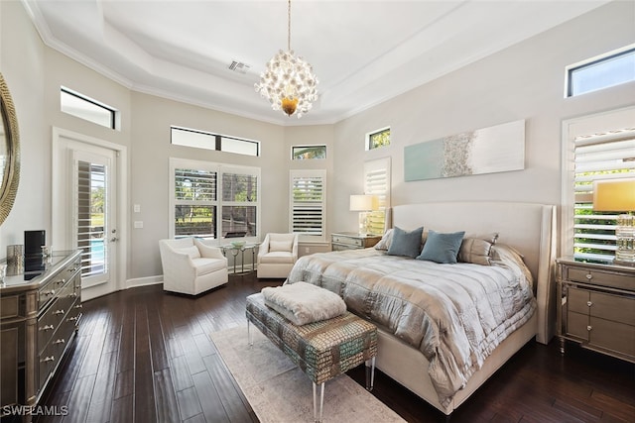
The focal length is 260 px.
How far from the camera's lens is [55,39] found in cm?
328

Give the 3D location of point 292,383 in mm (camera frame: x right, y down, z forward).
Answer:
(-199, 1358, 2035)

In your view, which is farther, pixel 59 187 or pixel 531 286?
pixel 59 187

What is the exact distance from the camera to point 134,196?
450 cm

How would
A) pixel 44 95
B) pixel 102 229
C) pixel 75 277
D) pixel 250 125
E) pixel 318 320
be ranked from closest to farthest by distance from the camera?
1. pixel 318 320
2. pixel 75 277
3. pixel 44 95
4. pixel 102 229
5. pixel 250 125

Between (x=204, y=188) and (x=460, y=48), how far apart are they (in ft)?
16.0

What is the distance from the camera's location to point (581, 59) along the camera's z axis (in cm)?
271

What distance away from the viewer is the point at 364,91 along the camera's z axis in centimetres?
474

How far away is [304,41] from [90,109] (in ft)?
11.1

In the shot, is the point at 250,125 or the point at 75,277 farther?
the point at 250,125

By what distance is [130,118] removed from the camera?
4.46 meters

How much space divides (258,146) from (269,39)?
2569mm

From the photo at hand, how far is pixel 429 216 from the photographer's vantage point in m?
3.92

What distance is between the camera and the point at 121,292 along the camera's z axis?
4188mm

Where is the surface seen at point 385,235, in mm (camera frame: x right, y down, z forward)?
(1009, 354, 3842)

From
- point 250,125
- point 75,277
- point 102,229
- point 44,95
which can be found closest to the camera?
point 75,277

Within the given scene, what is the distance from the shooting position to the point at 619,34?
2508 millimetres

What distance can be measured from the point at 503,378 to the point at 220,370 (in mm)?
2361

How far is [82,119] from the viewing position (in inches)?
146

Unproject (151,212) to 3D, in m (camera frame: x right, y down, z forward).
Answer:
(-2.99, 0.02, 4.66)

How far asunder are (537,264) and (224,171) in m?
5.30

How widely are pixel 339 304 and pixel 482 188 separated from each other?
8.81 ft

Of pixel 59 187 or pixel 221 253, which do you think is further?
pixel 221 253
